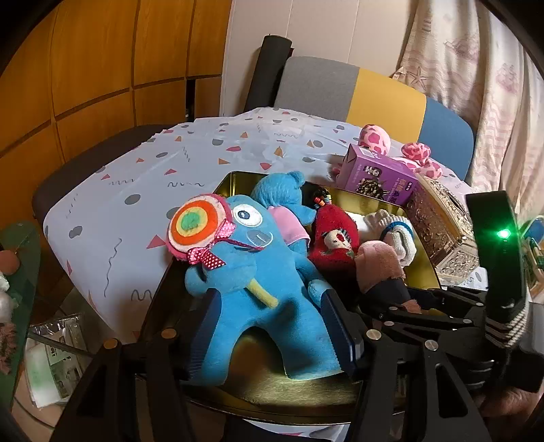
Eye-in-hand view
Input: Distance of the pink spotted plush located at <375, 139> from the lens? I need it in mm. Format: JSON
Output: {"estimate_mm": 346}
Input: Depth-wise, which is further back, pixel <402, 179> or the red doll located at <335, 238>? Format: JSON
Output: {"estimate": "pixel <402, 179>"}
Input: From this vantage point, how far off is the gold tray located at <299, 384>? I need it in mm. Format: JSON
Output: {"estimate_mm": 152}
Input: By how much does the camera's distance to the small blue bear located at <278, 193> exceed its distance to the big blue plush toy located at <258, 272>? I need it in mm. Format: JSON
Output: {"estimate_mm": 95}
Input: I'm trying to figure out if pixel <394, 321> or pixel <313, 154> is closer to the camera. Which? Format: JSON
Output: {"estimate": "pixel <394, 321>"}
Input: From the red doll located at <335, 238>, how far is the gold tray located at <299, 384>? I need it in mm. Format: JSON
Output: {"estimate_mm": 146}
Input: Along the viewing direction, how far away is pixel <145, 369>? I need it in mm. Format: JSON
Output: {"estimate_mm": 61}
